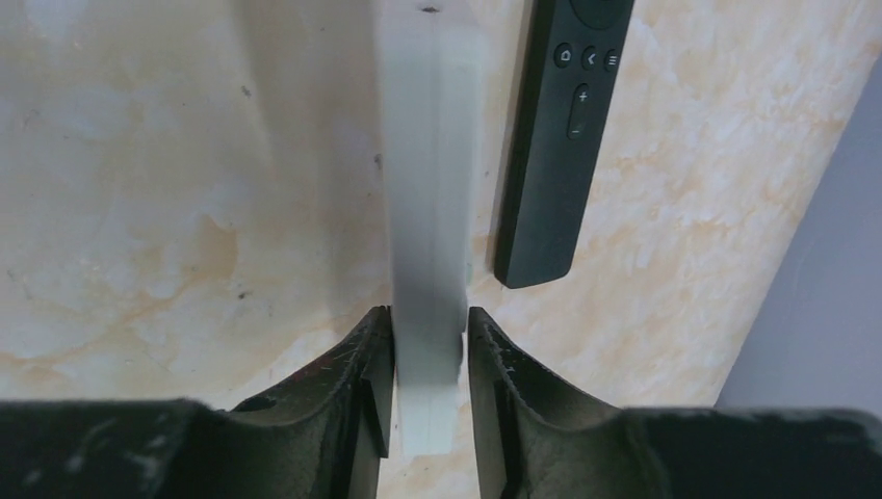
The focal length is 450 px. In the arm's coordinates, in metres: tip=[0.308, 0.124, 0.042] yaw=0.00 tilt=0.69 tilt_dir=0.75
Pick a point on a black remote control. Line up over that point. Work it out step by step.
Black remote control: pixel (577, 26)
Spot straight below the gripper: (394, 282)
Error right in the picture ≈ 0.063 m
Error up in the picture ≈ 0.088 m
Picture right, in the arm's axes = (cos(yaw), sin(yaw)) = (cos(0.00), sin(0.00)) = (1.000, 0.000)
Picture up, in the arm's axes = (-sin(yaw), cos(yaw)) = (0.000, 1.000)
Move = error right · picture right + error up · picture up = 0.063 · (1.000, 0.000) + 0.088 · (0.000, 1.000) = (0.063, 0.088) m
Target = tip + move = (0.308, 0.124) + (0.063, 0.088) = (0.371, 0.212) m
Length of the move = √(0.063² + 0.088²) = 0.108 m
Already lined up (within 0.02 m)? 0.108 ≥ 0.02, so no
